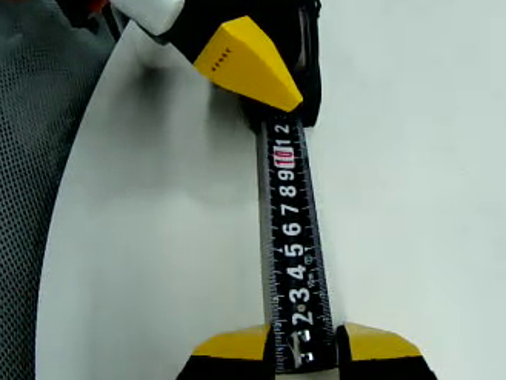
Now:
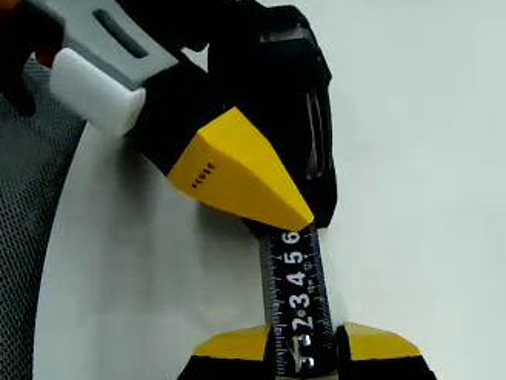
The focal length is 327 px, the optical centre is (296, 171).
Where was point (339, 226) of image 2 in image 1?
[330, 133]
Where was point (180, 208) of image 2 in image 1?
[194, 121]
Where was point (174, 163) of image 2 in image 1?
[201, 51]
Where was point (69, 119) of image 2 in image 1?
[92, 60]
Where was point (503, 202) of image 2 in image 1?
[475, 125]
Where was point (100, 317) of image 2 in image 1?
[116, 213]
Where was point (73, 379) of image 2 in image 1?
[83, 273]
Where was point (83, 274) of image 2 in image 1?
[102, 180]
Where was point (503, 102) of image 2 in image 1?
[480, 52]
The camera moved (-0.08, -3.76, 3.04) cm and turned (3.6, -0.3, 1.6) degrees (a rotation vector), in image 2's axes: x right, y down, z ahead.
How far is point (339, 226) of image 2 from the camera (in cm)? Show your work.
Same point in image 1: (330, 133)
Lens distortion: small
Corrected for the turn = (330, 133) rotated by (-3.6, 0.3, -1.6) degrees = (331, 153)
Shift in y = 153 - 226 = -73 px
Pixels from centre = 153 - 171 = -18 px
Depth = (focal length · move down - pixels from centre · move ahead) / shift = (327 · (-3.76) - (-18) · 3.04) / (-73) = (-1229.52 - (-54.72)) / (-73) = -1174.8 / (-73) = 16.1 cm
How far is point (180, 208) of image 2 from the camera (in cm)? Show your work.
Same point in image 1: (194, 121)
Lens distortion: too large to triangulate
Depth ≈ 16.9 cm
